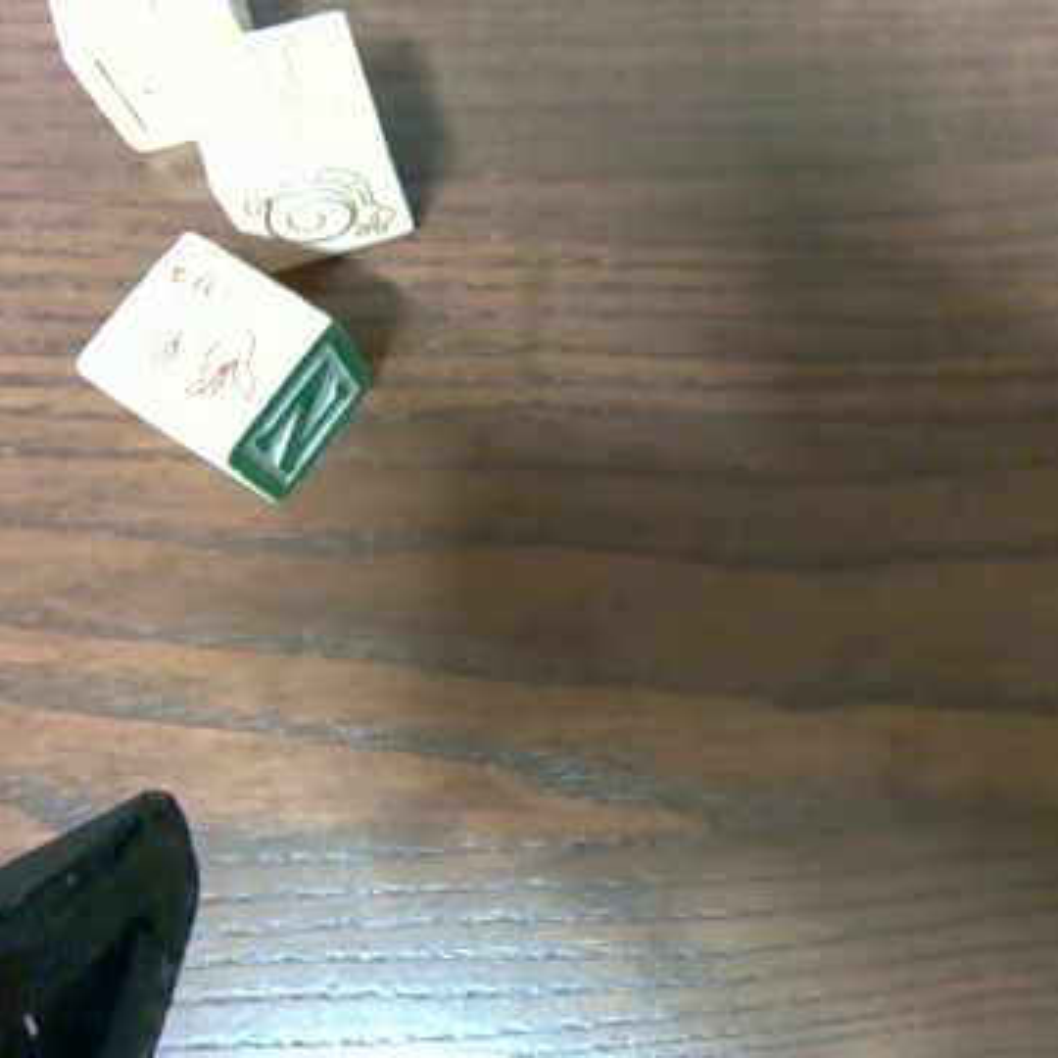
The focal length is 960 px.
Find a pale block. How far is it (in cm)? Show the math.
Pixel: (227, 362)
Endpoints: (176, 441), (281, 288)
Span in pixels = sqrt((281 - 176)^2 + (441 - 288)^2) = 186 px
True span ≈ 3.0 cm
Distance = focal length * true span / span in pixels = 960 * 3.0 / 186 = 15.5 cm
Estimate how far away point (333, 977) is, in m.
0.161
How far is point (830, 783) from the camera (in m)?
0.173
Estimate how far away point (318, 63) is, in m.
0.167
